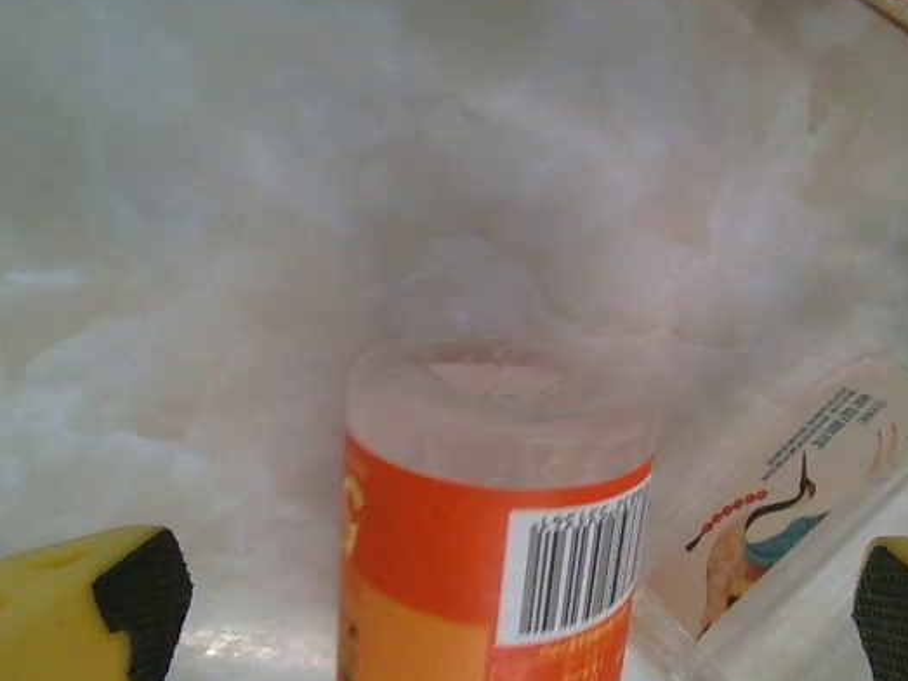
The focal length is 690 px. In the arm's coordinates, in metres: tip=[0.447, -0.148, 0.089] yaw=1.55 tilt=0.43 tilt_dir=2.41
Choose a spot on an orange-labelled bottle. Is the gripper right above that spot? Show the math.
Orange-labelled bottle: pixel (493, 591)
Going straight down, the gripper lands at: (500, 533)
Error right in the picture ~ 0.000 m
Error up in the picture ~ -0.010 m
Picture right, in the arm's axes = (cos(yaw), sin(yaw)) = (cos(1.55), sin(1.55)) = (0.021, 1.000)
Picture up, in the arm's axes = (-sin(yaw), cos(yaw)) = (-1.000, 0.021)
Move = error right * picture right + error up * picture up = 0.000 * (0.021, 1.000) + (-0.010) * (-1.000, 0.021) = (0.010, 0.000) m
Goal = tip + move = (0.447, -0.148) + (0.010, 0.000) = (0.457, -0.148) m
Distance to move = sqrt(0.010**2 + 0.000**2) = 0.010 m
Lined up (within 0.02 m)? 0.010 < 0.02, so yes
